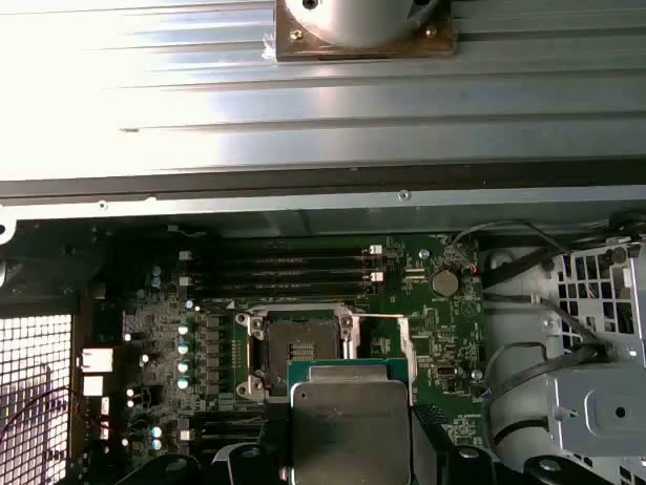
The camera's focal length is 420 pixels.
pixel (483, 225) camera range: 29.6 centimeters
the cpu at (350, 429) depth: 15.5 centimeters
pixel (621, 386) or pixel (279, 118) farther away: Pixel (279, 118)
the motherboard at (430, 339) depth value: 32.4 centimeters
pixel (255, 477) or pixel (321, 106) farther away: Pixel (321, 106)
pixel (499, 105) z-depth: 36.1 centimeters
